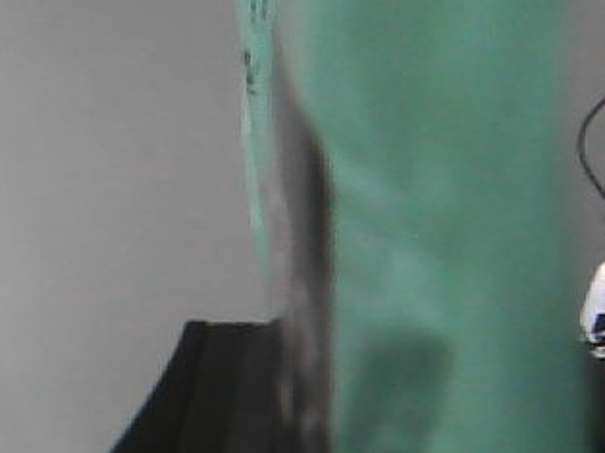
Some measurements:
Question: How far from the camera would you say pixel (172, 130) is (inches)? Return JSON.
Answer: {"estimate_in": 68.1}

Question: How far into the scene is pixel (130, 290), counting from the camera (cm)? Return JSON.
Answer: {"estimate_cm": 147.0}

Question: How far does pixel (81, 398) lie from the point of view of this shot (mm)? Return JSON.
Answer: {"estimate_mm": 1341}

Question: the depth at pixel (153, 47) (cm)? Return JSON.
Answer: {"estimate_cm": 191.2}

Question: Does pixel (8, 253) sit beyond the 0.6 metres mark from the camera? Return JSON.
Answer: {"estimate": true}

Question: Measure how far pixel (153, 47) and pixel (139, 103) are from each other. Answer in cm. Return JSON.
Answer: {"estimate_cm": 18.1}

